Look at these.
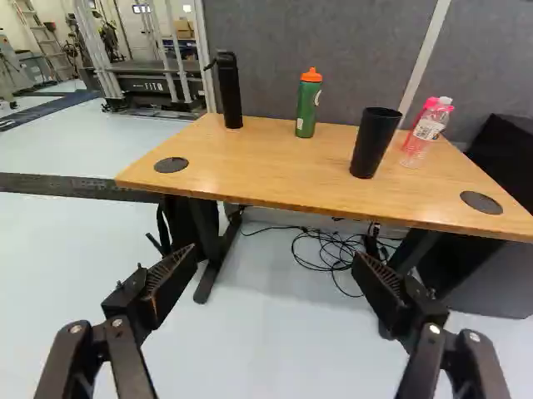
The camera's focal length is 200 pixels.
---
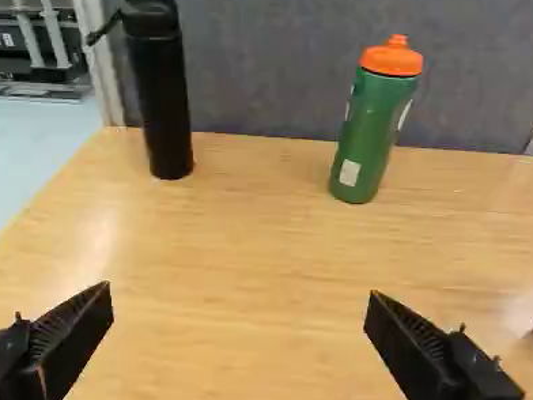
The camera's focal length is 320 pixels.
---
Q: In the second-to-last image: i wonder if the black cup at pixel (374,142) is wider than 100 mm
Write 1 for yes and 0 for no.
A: 0
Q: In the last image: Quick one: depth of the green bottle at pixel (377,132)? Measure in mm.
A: 393 mm
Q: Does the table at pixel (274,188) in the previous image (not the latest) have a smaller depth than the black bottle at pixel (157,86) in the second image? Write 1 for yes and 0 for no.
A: 0
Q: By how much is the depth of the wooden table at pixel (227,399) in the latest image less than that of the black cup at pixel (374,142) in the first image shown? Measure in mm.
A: 188 mm
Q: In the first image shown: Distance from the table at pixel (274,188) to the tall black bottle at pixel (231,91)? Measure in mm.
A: 429 mm
